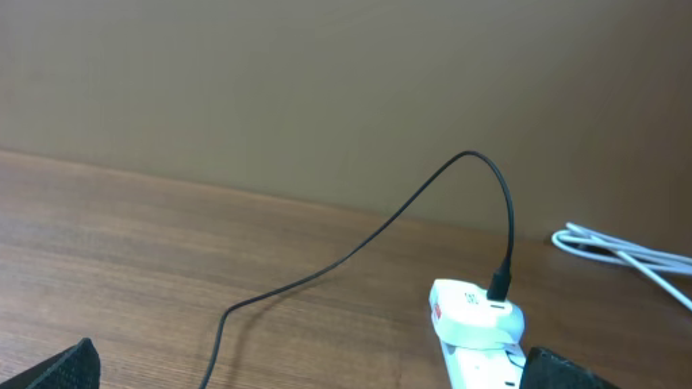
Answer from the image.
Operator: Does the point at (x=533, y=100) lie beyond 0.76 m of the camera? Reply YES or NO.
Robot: NO
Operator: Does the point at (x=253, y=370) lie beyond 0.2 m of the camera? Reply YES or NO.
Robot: YES
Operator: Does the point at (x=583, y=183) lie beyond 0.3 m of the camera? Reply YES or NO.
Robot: YES
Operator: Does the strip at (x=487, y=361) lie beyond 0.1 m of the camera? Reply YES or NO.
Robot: YES
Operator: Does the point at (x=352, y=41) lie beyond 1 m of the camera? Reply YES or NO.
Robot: NO
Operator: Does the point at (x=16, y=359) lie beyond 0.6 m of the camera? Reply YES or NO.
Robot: NO
